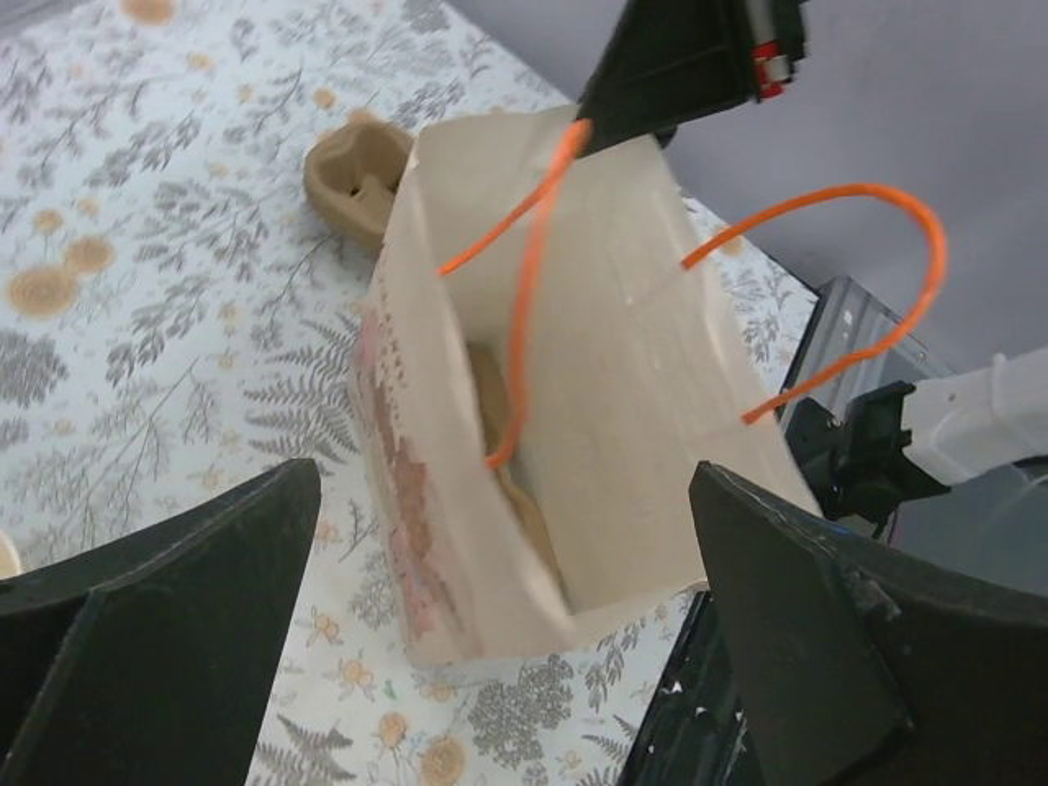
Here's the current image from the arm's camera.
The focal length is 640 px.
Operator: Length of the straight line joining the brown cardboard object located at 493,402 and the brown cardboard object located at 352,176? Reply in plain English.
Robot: The actual distance between the brown cardboard object located at 493,402 and the brown cardboard object located at 352,176 is close to 21.9 cm.
